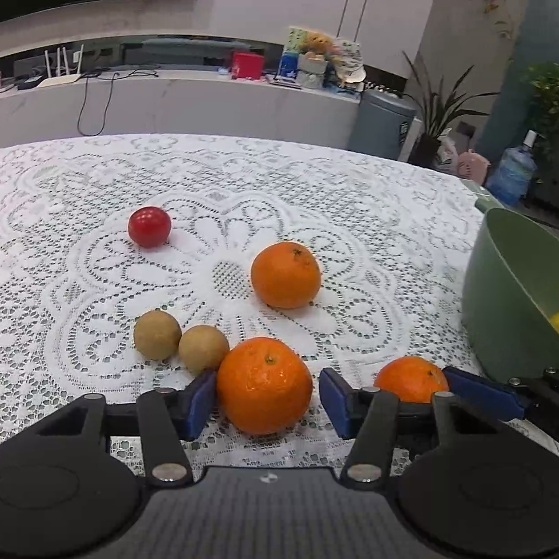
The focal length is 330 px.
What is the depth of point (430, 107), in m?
1.445
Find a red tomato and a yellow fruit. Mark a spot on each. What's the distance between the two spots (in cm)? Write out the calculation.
Red tomato: pixel (149, 225), depth ~ 22.3 cm
Yellow fruit: pixel (203, 348), depth ~ 16.0 cm
Offset across the image ~ 9.3 cm
Depth offset = 22.3 - 16.0 = 6.3 cm
Straight-line distance = sqrt(offset across the image**2 + depth offset**2) = sqrt(9.3**2 + 6.3**2) = 11.2 cm
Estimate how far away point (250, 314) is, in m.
0.211
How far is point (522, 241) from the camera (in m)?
0.257
